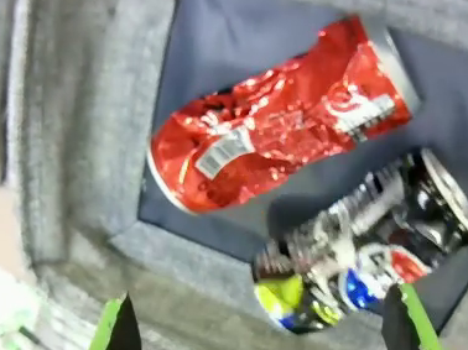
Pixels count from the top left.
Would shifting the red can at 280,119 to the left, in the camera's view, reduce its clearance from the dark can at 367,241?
no
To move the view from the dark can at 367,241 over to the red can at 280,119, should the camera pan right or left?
left
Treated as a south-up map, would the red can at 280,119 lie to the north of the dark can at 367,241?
no
